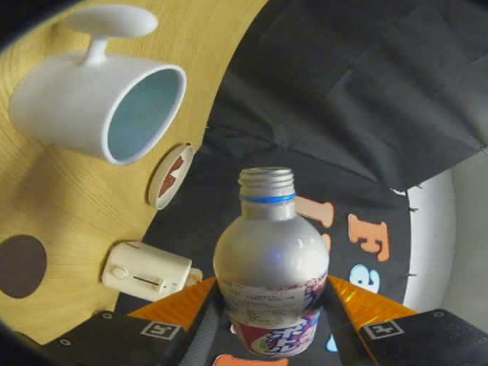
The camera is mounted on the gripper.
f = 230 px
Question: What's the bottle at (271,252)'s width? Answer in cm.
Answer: around 5.8 centimeters

